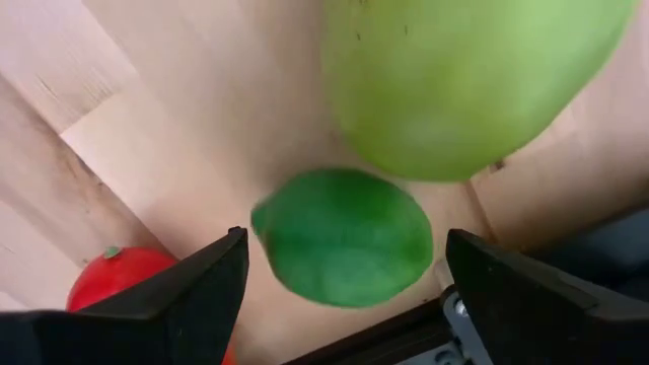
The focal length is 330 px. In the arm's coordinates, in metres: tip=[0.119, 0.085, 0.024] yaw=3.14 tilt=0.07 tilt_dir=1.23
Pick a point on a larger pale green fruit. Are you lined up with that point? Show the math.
Larger pale green fruit: pixel (456, 74)
Going straight down, the gripper lands at: (352, 241)
Error right in the image ≈ 0.017 m
Error up in the image ≈ 0.055 m
Image right, in the arm's axes = (cos(yaw), sin(yaw)) = (cos(3.14), sin(3.14)) = (-1.000, 0.002)
Image up, in the arm's axes = (-sin(yaw), cos(yaw)) = (-0.002, -1.000)
Move = error right × image right + error up × image up = 0.017 × (-1.000, 0.002) + 0.055 × (-0.002, -1.000) = (-0.017, -0.055) m
Goal = tip + move = (0.119, 0.085) + (-0.017, -0.055) = (0.102, 0.030) m
Distance to move = √((-0.017)² + (-0.055)²) = 0.058 m
Lined up (within 0.02 m)? 0.058 ≥ 0.02, so no
